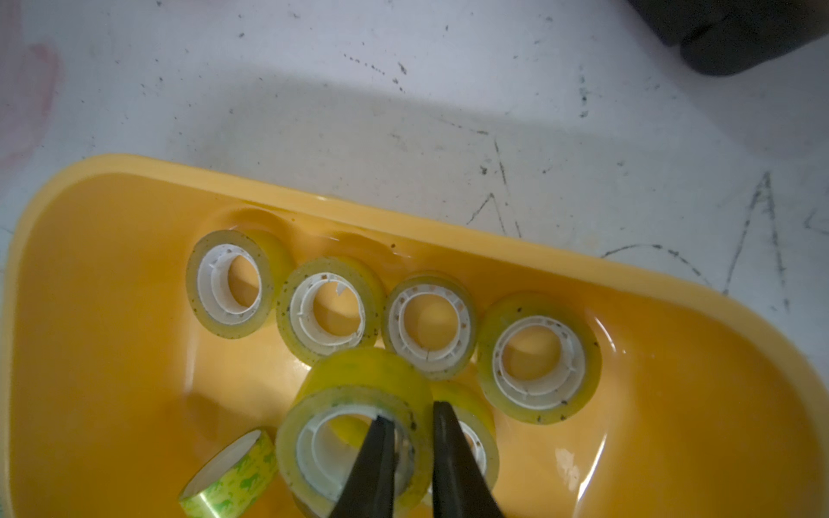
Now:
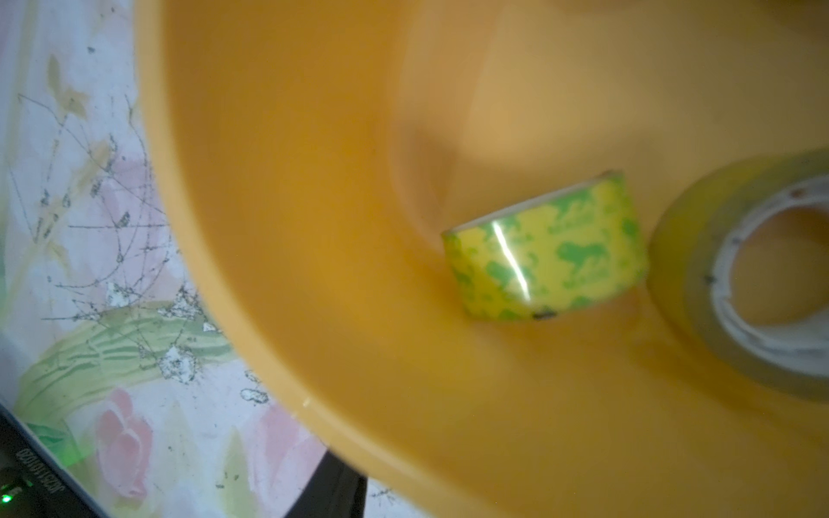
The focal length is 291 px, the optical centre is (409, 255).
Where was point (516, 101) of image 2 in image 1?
[240, 355]
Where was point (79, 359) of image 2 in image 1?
out of view
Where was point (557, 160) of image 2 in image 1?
[262, 386]
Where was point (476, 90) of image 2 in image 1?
[219, 348]
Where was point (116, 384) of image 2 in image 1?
out of view
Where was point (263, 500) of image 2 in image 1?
out of view
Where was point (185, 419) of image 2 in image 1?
out of view
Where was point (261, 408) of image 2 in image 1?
out of view
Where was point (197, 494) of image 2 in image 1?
out of view
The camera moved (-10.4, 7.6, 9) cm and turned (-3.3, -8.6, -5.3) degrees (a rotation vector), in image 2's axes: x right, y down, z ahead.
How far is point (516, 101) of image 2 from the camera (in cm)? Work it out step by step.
In image 1: (240, 355)
Lens distortion: small, but non-square pixels can throw off triangulation
Depth by eye ~ 8.6 cm
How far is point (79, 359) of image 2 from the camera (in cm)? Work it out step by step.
In image 1: out of view, so can't triangulate
Depth by eye ~ 17.3 cm
